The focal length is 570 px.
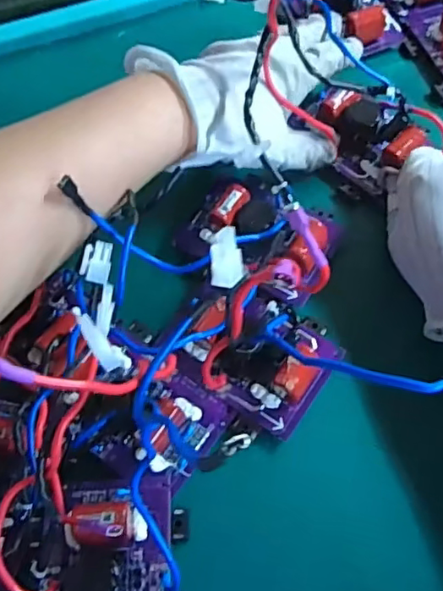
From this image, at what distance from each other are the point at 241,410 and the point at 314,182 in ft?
0.564

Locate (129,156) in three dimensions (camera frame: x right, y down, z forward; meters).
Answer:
(-0.046, -0.070, 0.299)

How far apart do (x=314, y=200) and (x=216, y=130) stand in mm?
92

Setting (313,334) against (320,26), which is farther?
(320,26)

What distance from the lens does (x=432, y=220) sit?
314mm

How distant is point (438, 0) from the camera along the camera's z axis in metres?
0.468

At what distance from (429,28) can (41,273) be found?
14.37 inches

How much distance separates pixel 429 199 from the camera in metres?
0.316

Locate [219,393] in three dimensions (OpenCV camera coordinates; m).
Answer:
(-0.001, 0.057, 0.329)

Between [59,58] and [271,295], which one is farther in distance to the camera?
[59,58]

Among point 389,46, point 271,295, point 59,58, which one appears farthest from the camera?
point 59,58

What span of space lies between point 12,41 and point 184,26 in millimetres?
145

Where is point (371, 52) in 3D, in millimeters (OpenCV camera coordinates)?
(121, -194, 459)

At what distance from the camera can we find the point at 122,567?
287 mm

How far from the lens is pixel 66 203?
0.282 metres

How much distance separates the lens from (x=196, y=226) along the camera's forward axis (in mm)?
384

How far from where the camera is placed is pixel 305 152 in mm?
376

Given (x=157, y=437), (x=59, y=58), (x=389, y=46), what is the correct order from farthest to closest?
(x=59, y=58), (x=389, y=46), (x=157, y=437)

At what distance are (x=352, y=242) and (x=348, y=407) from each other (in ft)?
0.413

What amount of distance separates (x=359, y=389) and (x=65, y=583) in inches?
7.26

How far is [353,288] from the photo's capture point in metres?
0.388

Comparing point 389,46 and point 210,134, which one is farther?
point 389,46

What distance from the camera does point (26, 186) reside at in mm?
266
